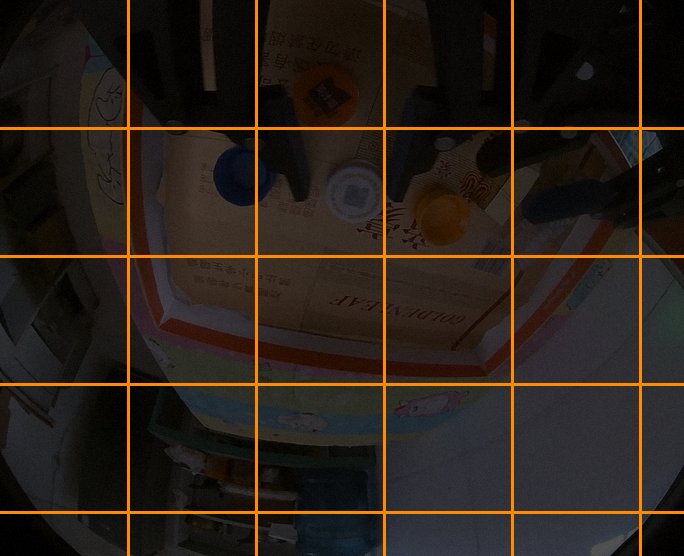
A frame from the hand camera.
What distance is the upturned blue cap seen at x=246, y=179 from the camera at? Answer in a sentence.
The upturned blue cap seen at x=246, y=179 sits about 4.8 inches away.
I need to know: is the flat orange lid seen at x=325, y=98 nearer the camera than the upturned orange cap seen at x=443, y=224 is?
yes
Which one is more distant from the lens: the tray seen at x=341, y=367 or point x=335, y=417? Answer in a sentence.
Point x=335, y=417, it's more distant.
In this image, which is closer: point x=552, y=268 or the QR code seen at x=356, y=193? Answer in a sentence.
The QR code seen at x=356, y=193 is closer to the camera.
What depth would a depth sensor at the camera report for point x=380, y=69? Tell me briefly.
Roughly 3.8 inches from the viewpoint.
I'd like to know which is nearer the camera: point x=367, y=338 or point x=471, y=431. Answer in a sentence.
Point x=367, y=338 is closer to the camera.
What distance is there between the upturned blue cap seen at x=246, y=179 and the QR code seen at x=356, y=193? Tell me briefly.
2.2 inches
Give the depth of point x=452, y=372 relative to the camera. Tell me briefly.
Depth: 8.4 inches.
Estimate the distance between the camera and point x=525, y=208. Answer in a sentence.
The depth is 5.1 inches.
